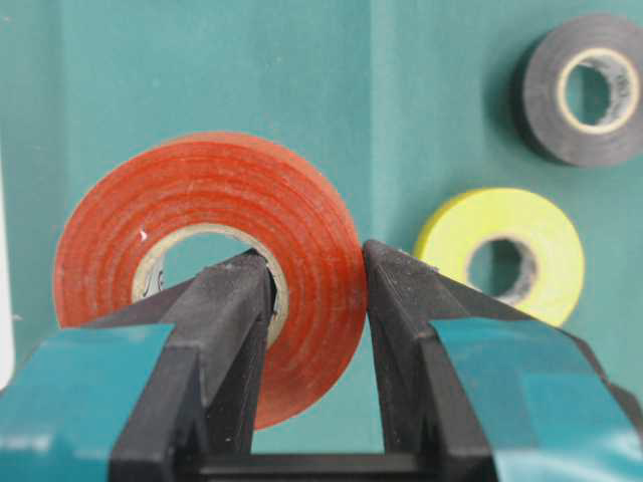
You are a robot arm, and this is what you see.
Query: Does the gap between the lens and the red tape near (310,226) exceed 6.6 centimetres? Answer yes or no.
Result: yes
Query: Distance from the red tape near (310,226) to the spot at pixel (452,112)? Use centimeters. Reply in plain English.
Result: My estimate is 18.2 centimetres.
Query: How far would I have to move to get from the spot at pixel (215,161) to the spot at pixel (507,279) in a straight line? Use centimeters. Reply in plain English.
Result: Roughly 21.2 centimetres.
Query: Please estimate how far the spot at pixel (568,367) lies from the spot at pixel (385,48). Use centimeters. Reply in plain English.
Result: Roughly 23.9 centimetres.
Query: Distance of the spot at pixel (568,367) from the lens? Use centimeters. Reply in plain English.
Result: About 8.1 centimetres.
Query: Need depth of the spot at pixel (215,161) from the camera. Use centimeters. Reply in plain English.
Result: Around 13.6 centimetres.
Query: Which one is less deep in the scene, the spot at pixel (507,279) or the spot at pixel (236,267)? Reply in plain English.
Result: Looks like the spot at pixel (236,267).
